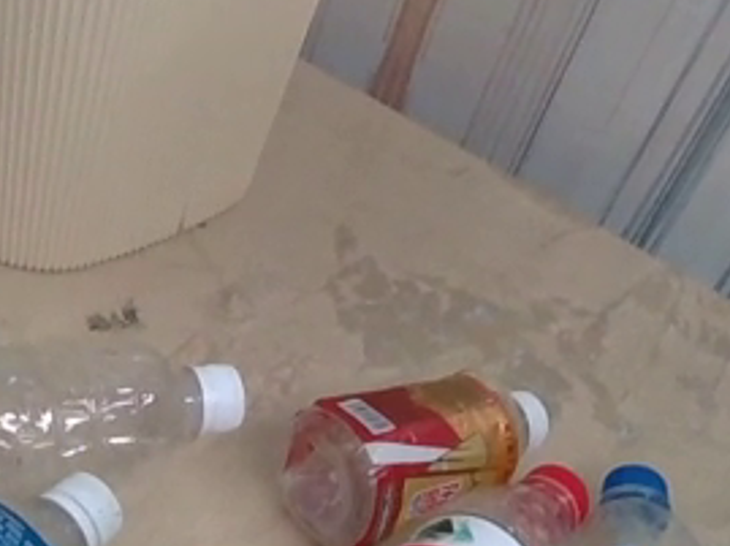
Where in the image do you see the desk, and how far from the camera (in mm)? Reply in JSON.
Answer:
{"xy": [530, 278], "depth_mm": 664}

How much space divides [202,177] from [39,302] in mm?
111

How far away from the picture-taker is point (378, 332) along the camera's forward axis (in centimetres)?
58.2

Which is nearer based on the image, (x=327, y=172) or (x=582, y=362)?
(x=582, y=362)

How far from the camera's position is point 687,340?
2.181 feet

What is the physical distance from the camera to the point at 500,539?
412 mm

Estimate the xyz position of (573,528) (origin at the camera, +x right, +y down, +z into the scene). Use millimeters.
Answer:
(91, 113, 476)

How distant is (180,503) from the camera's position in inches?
17.98

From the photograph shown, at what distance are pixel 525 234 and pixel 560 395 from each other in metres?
0.14

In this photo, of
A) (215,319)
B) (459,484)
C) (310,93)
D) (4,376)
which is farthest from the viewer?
(310,93)

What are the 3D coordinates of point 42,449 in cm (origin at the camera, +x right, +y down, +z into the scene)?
(-12.5, 6.8, 39.7)

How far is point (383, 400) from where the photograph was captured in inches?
18.00

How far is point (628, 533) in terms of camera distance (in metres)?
0.46

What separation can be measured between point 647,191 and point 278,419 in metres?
0.39

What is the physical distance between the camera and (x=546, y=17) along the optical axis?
0.77 meters

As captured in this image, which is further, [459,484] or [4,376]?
[459,484]

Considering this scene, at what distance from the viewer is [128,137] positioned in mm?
492

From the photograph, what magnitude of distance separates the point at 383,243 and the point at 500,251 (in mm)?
79
